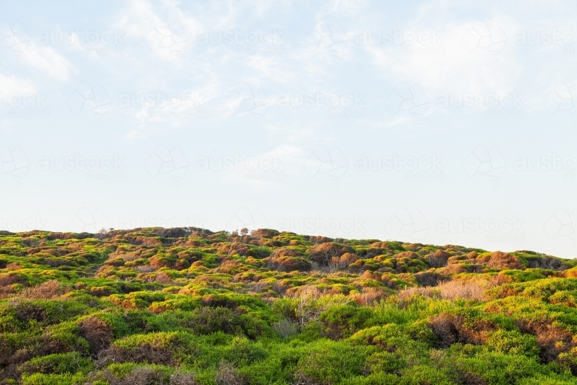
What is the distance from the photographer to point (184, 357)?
9.21 metres

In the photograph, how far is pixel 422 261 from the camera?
35938 mm

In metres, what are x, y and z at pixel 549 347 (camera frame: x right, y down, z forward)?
(6.24, 3.71, 9.46)

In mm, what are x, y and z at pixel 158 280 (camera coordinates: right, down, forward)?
(-8652, 5858, 26438)

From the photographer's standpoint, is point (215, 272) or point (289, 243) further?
point (289, 243)

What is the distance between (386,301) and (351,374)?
6.19 meters

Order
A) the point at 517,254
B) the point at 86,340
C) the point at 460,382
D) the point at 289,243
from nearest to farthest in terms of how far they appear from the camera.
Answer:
the point at 460,382
the point at 86,340
the point at 517,254
the point at 289,243

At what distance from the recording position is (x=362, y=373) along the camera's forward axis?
28.7 feet

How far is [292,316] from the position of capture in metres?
13.7

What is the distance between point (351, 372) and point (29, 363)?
6963mm

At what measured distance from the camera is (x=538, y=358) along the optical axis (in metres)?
9.14

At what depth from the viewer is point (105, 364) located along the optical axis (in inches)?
352

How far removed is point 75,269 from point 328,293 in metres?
21.0

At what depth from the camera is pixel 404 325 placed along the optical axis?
1113 centimetres

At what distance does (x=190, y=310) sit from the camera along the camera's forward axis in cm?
1316

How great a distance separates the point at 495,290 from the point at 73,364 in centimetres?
1329

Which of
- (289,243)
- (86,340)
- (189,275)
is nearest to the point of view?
(86,340)

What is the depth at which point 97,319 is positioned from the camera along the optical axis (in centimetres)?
1048

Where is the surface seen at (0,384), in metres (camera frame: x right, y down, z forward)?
(-5.84, 3.89, 8.04)

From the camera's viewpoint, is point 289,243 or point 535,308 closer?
point 535,308

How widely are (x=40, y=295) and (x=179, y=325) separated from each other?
8.56 meters

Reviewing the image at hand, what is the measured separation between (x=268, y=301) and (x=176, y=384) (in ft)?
28.8

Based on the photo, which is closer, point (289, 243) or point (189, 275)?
point (189, 275)
